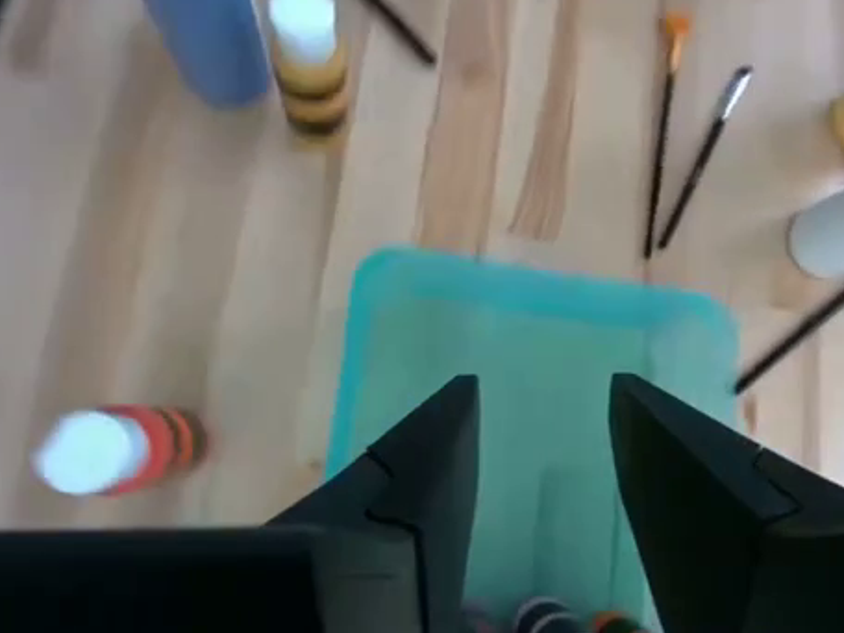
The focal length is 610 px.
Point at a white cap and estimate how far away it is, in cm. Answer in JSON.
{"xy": [89, 456], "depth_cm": 20.0}
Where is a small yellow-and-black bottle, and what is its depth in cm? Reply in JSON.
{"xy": [308, 47], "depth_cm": 25.6}
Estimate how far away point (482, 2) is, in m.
0.383
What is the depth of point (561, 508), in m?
0.327
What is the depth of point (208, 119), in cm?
33.0
